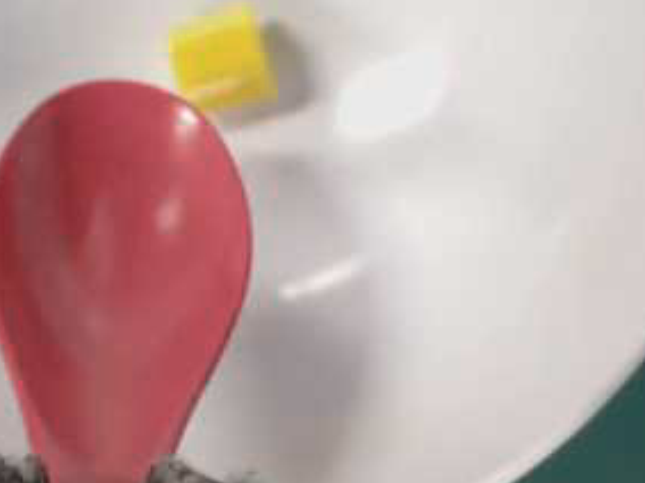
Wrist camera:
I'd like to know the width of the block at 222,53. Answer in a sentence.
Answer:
The real width of the block at 222,53 is roughly 1.5 cm.
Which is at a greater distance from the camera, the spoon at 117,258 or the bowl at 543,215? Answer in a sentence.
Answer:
Of the spoon at 117,258 and the bowl at 543,215, the one sitting further away is the bowl.
